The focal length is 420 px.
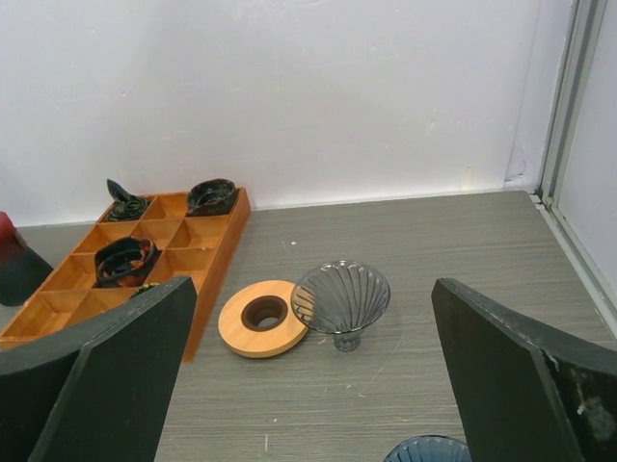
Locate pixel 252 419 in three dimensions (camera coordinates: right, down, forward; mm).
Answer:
(-60, 202, 445)

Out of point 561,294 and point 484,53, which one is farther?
point 484,53

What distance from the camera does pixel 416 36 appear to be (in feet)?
2.003

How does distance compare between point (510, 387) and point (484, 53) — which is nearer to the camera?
point (510, 387)

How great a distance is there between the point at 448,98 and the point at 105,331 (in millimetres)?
667

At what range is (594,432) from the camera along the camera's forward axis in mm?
62

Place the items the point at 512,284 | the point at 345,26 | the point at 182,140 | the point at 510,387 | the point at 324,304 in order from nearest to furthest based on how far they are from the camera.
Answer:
1. the point at 510,387
2. the point at 324,304
3. the point at 512,284
4. the point at 345,26
5. the point at 182,140

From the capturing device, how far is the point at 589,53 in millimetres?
569

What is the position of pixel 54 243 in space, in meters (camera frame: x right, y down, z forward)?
(-0.487, 0.025, 0.808)

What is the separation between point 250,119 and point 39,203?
494mm

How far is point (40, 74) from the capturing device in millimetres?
703

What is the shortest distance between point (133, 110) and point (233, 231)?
0.274 metres

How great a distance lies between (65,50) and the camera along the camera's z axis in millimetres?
675

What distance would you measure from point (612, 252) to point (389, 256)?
0.295 meters

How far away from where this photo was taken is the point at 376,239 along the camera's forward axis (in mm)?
658

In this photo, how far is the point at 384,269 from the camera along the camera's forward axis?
1.961 ft

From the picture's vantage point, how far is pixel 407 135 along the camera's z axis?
0.698 m
